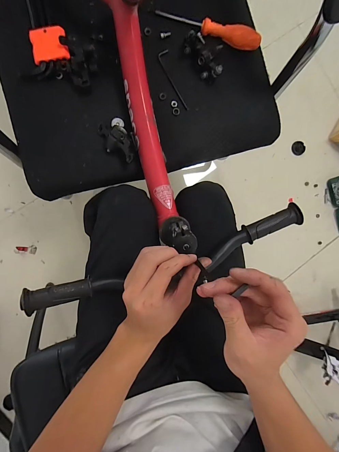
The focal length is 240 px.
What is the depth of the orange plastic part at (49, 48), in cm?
37.6
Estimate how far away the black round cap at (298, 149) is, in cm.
96.2
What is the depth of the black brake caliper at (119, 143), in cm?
40.5
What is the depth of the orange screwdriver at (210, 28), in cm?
42.3
